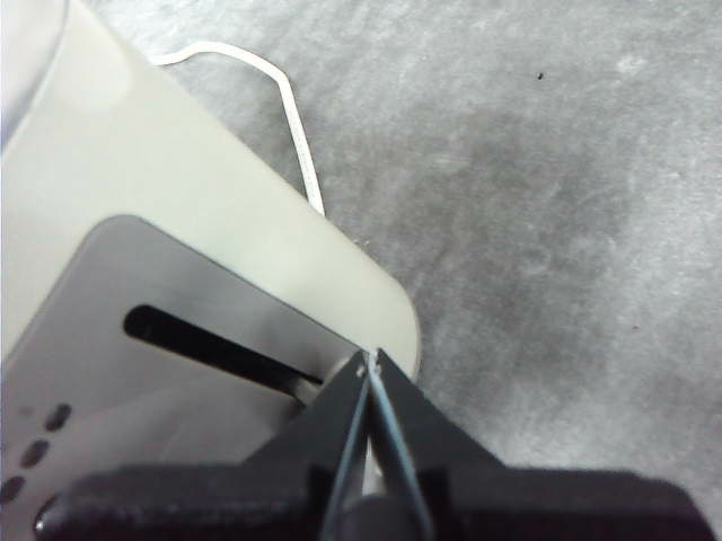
- Give the depth of the point at (194, 130) relative to the camera. Use a full sentence.
- Measured from the camera, the point at (194, 130) is 0.10 meters away.
- How much distance separates the camera from the point at (49, 158)? Use a full sentence.
- The range from the camera to the point at (49, 158) is 0.08 meters.
- The point at (335, 317) closer than 0.06 meters to the lens? Return a boolean.
- false
- Is the separation between the point at (276, 304) and the camera under 0.06 meters? Return a boolean.
- false
- Work out how far the point at (335, 317) is from the point at (276, 304). Use a full sentence.
- distance from the point at (335, 317) to the point at (276, 304) is roughly 0.02 meters
- What's the camera depth reading for the point at (161, 86)? Use a full sentence.
- The point at (161, 86) is at a depth of 0.10 meters.
- how far between the point at (161, 86) and the point at (5, 225)
Use a full sentence.
- The direct distance between the point at (161, 86) and the point at (5, 225) works out to 0.04 meters.
- I want to know how far the point at (582, 80) is from the camera. Use a full sentence.
- From the viewpoint of this photo, the point at (582, 80) is 0.22 meters away.
